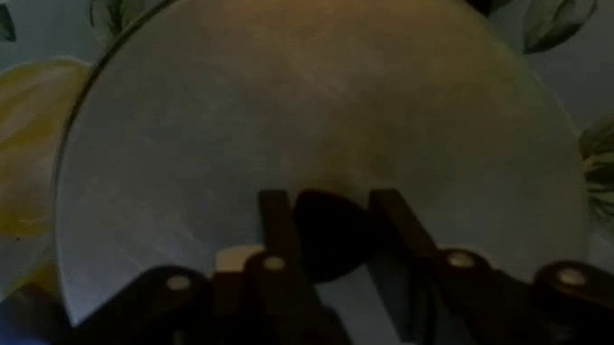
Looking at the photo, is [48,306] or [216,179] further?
[48,306]

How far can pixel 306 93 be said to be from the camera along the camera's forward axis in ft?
0.572

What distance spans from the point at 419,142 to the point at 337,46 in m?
0.033

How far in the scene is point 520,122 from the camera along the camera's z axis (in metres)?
0.184

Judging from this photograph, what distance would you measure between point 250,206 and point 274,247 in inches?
1.58

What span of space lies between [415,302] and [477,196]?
0.175 feet

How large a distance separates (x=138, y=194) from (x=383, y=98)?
0.069 metres

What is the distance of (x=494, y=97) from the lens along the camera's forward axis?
0.182m

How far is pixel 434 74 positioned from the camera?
17.8 centimetres

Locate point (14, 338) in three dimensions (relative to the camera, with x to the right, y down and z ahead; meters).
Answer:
(-0.111, 0.064, 0.243)

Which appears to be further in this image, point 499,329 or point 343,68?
point 343,68

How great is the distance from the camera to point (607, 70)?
0.274 meters

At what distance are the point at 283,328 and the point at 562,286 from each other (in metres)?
0.054

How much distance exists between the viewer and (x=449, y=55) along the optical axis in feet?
0.586

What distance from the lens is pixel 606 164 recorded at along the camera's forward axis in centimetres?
27.5

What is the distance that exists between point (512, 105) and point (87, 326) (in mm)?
126

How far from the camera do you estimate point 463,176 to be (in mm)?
183

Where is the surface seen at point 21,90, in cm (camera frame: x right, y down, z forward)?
(-12.2, -3.5, 27.0)

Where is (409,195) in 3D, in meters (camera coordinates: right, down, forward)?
(0.026, 0.006, 0.181)

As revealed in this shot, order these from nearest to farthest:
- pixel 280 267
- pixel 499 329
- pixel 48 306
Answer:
1. pixel 499 329
2. pixel 280 267
3. pixel 48 306

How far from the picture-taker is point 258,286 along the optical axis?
11.9 cm

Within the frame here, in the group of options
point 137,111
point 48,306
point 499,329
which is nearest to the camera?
point 499,329

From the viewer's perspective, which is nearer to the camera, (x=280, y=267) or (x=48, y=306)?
(x=280, y=267)
